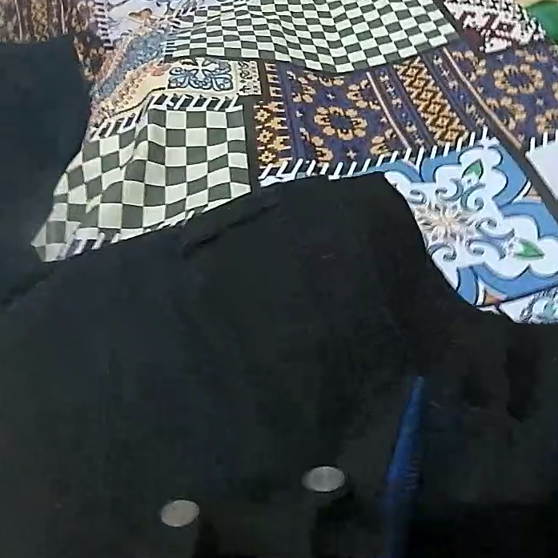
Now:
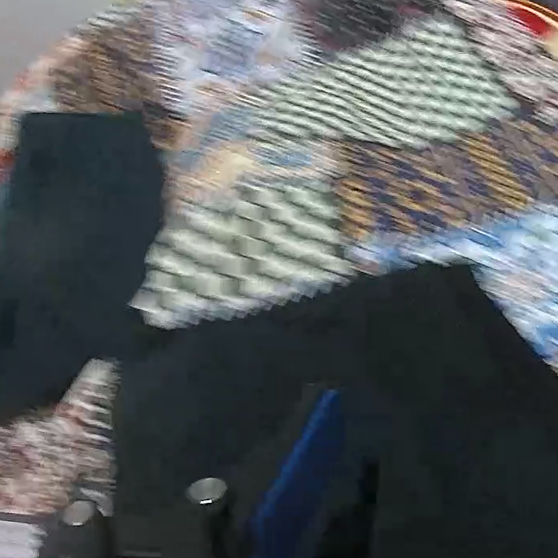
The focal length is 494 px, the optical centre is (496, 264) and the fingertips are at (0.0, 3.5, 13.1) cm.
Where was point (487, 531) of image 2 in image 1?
[393, 500]
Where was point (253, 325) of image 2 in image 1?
[141, 258]
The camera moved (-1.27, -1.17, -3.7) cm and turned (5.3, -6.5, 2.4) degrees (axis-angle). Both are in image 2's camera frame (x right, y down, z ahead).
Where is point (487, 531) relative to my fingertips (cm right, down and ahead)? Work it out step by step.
In image 1: (393, 500)
Lens distortion: too large to triangulate
Depth by eye ≈ 19.6 cm
Right of the camera ≈ -0.4 cm
Down from the camera ≈ 11.9 cm
From the fingertips = (right, down, depth) - fingertips = (-0.4, 11.9, 19.6) - (0.0, 3.5, 13.1) = (-0.4, 8.4, 6.5) cm
Would the fingertips close on that exact spot? no
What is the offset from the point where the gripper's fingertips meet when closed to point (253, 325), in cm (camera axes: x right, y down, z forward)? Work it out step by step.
In image 1: (141, 258)
Lens distortion: too large to triangulate
Depth by eye ≈ 24.9 cm
Right of the camera ≈ -13.5 cm
Down from the camera ≈ 3.4 cm
From the fingertips = (right, down, depth) - fingertips = (-13.5, 3.4, 24.9) - (0.0, 3.5, 13.1) = (-13.5, -0.1, 11.8) cm
Would the fingertips close on that exact spot? no
